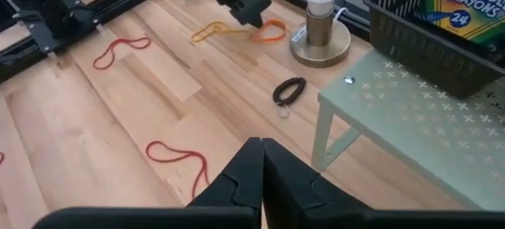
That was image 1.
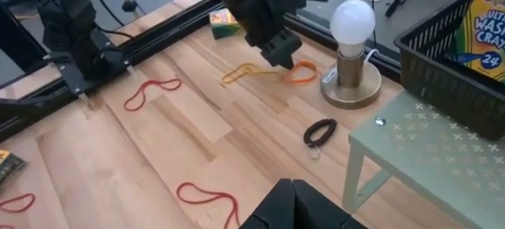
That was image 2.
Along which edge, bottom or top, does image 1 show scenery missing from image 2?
bottom
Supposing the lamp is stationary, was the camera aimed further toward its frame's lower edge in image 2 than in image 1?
no
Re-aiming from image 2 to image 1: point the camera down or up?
down
